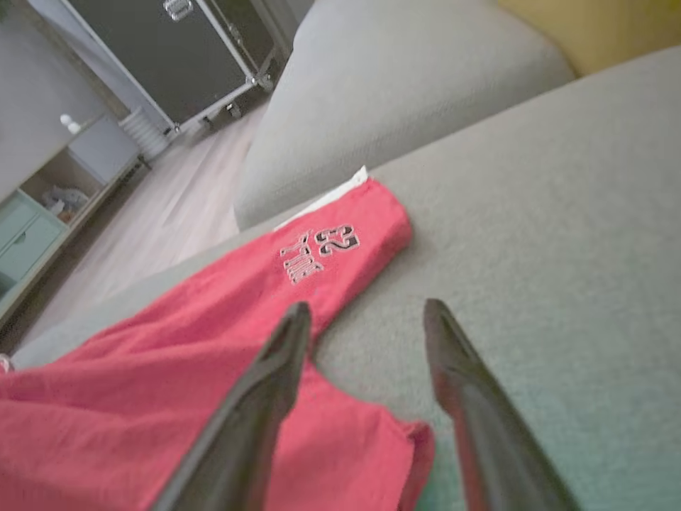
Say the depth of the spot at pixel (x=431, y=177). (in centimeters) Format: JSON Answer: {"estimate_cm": 29.3}
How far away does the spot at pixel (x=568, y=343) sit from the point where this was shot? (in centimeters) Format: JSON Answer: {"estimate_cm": 14.8}
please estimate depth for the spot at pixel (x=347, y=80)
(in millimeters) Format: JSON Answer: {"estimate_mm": 624}
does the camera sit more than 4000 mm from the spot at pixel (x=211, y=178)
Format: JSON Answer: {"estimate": false}
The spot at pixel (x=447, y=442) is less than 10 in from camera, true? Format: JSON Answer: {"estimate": true}
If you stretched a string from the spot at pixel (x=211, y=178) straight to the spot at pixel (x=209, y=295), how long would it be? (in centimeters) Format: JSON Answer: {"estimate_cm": 181.7}
